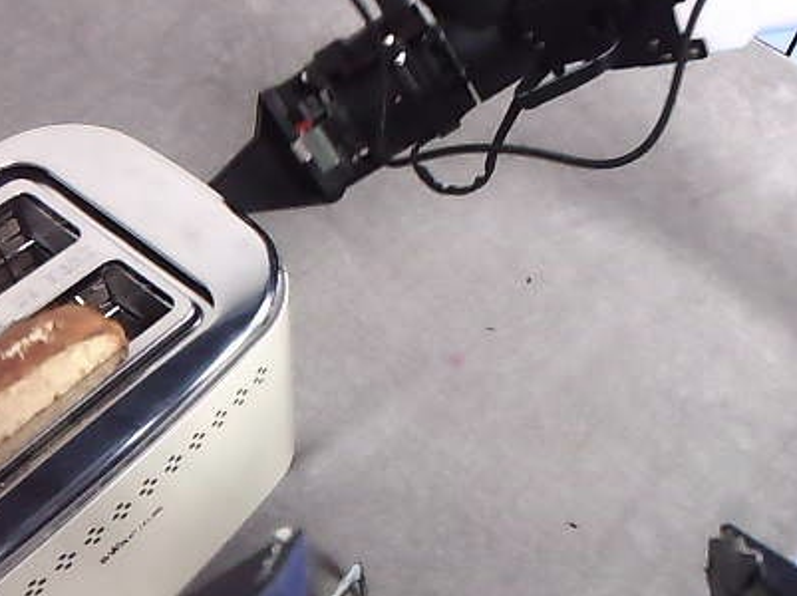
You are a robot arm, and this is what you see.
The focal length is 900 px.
Question: Someone sees this photo directly on a screen. Which half, left or right, should they look at to find the toaster?
Answer: left

Question: Moving the toaster which way, left or right, would make it less off-centre in the picture?
Answer: right

